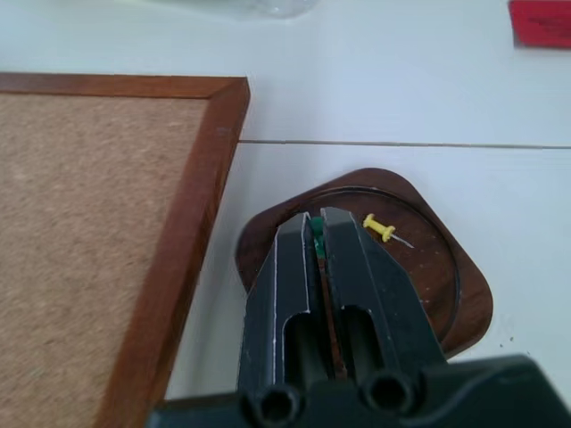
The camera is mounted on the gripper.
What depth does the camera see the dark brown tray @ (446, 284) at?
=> 14.9 cm.
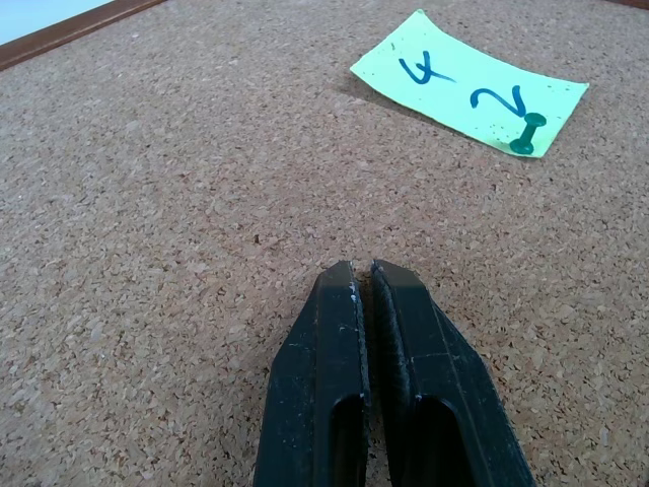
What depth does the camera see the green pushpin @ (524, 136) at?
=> 14.0 cm.
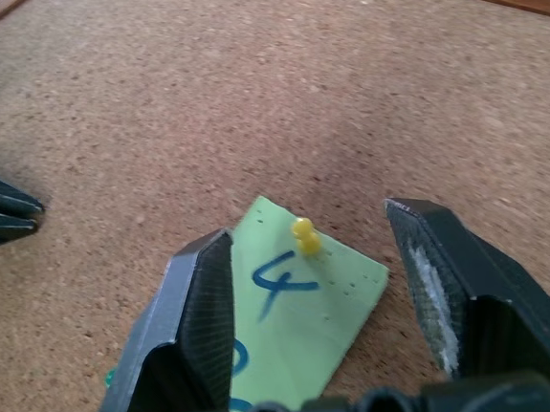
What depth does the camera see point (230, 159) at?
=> 15.4 cm.
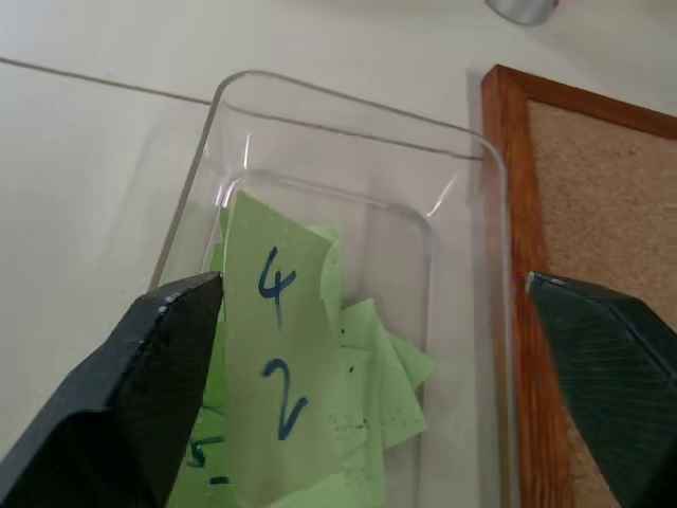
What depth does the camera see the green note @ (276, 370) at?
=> 13.1 cm.
